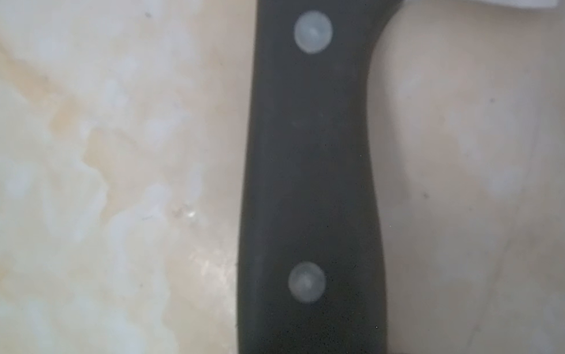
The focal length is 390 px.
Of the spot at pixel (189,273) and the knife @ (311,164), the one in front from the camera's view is the knife @ (311,164).
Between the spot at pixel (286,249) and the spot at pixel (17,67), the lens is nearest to the spot at pixel (286,249).
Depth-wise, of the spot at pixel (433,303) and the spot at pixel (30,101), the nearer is the spot at pixel (433,303).
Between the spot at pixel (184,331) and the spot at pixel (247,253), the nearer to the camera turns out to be the spot at pixel (247,253).
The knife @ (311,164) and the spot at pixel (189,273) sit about 0.048 meters from each other.
